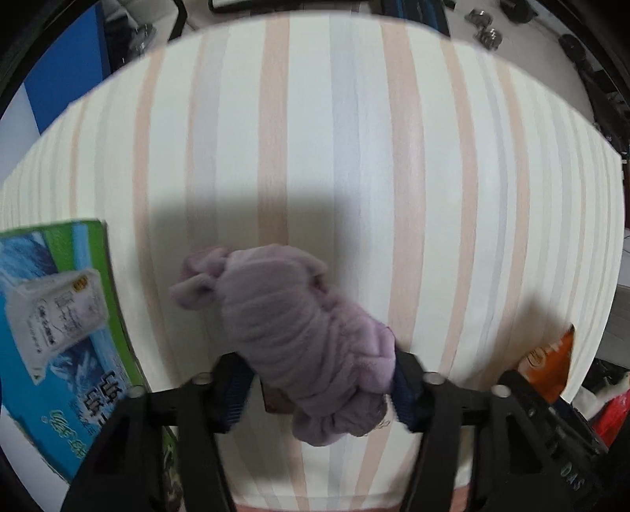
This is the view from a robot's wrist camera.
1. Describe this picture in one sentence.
A black two-fingered gripper is at a soft purple plush item over a striped surface, with a blue and green package on the left and an orange wrapper on the right.
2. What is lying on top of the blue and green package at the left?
A small whitish packet
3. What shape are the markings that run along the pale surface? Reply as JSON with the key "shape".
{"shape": "stripes"}
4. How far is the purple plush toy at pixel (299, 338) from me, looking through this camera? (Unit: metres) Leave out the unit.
0.07
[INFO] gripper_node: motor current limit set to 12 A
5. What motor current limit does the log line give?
The motor current limit is 12 A.
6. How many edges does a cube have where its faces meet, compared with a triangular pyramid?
A cube has twelve edges, while a triangular pyramid has six.
